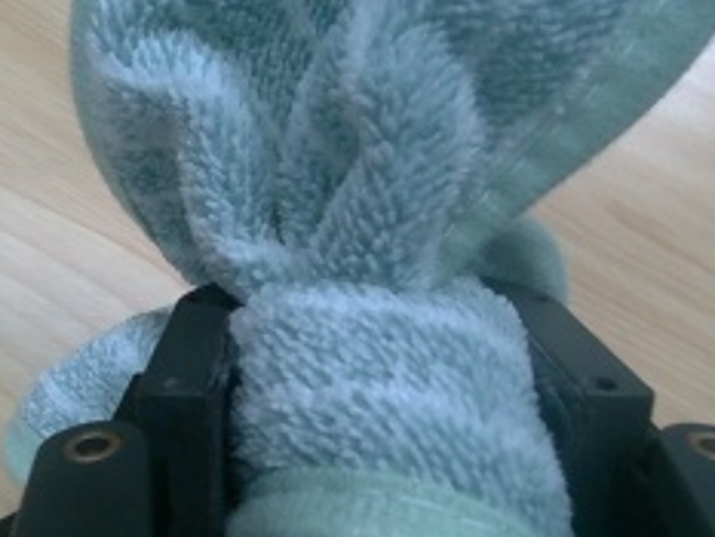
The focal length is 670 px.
Order the point at (707, 210) and the point at (391, 16) by distance to the camera: which is closest?
Answer: The point at (391, 16) is closer.
How far away does the point at (345, 148) sit from the point where this was shot in inches?
Answer: 3.2 inches, roughly.
Does the gap between the lens and the point at (547, 412) exceed 1.7 inches? Return a boolean.
Answer: True
From where this photo was taken, how far away is the point at (311, 256) in inches?
Answer: I'd estimate 3.3 inches.
How distant is the point at (345, 148) from the point at (707, 210) in inches?
Answer: My estimate is 7.4 inches.
distance from camera to the point at (400, 164) in inches?
Answer: Approximately 3.0 inches.
Is the point at (23, 280) less than 3 inches away from where the picture was taken? Return a boolean.
Answer: False
